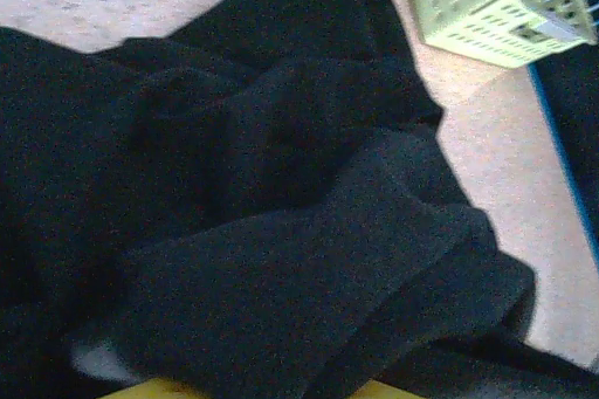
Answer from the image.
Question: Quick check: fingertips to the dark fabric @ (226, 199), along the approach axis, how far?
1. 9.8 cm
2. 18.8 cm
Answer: 1.

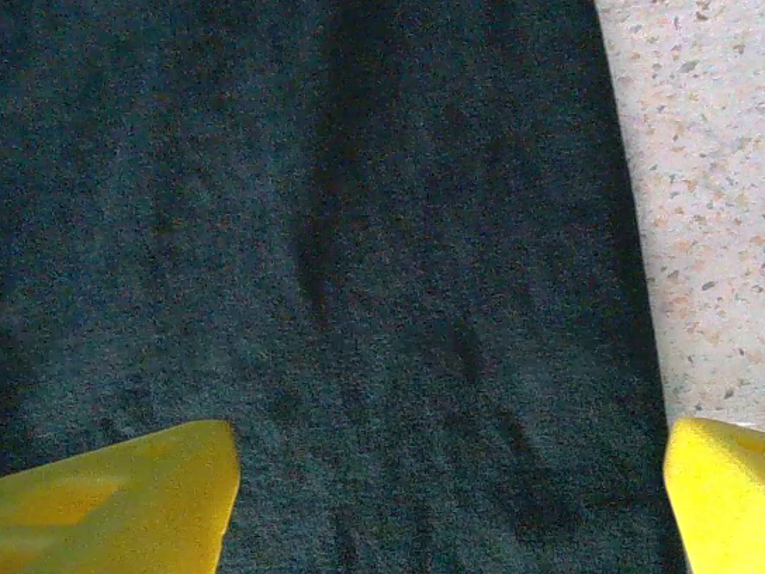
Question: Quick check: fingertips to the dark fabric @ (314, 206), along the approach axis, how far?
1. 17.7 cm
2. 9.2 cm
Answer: 2.

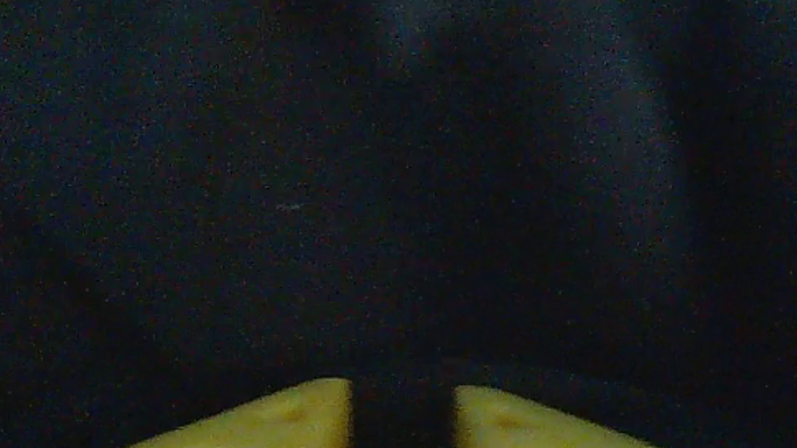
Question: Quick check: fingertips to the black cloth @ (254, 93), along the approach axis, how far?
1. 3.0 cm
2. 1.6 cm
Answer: 1.

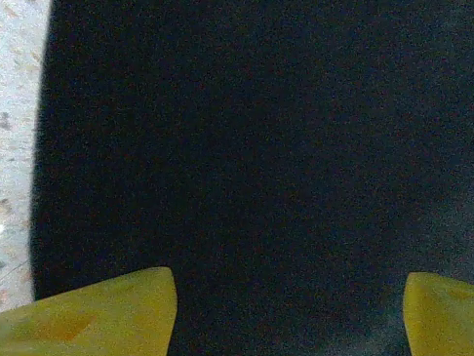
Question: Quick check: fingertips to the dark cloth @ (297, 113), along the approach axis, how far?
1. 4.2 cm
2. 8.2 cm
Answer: 1.

